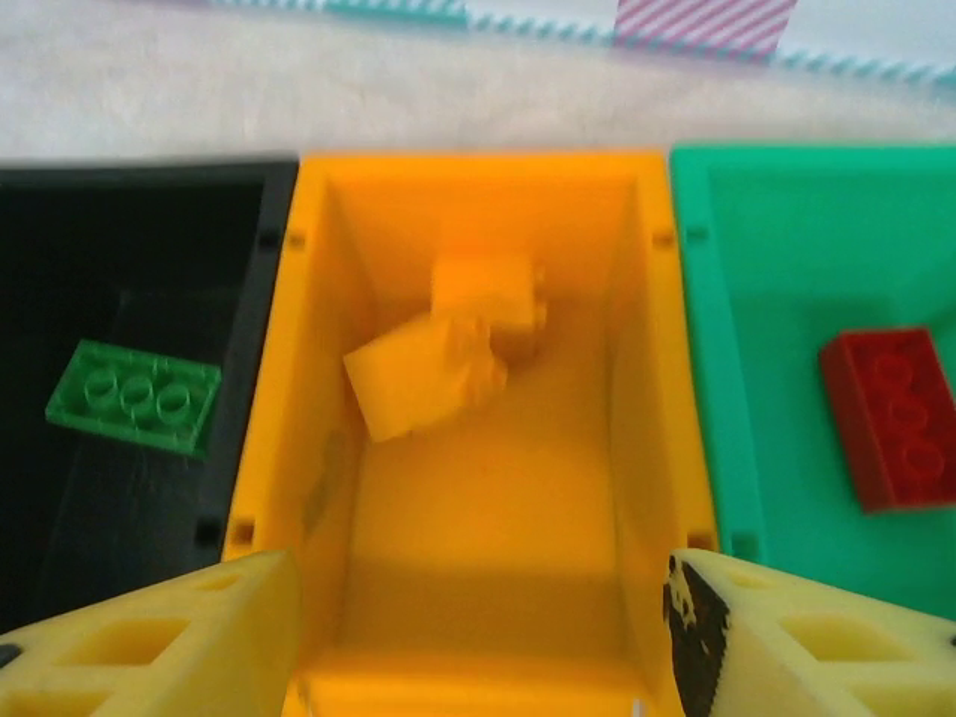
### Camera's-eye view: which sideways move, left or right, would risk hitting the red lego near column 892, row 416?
right

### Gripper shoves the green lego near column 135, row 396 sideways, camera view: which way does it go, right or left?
left

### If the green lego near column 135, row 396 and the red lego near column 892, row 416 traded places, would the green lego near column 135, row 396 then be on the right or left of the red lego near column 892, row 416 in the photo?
right

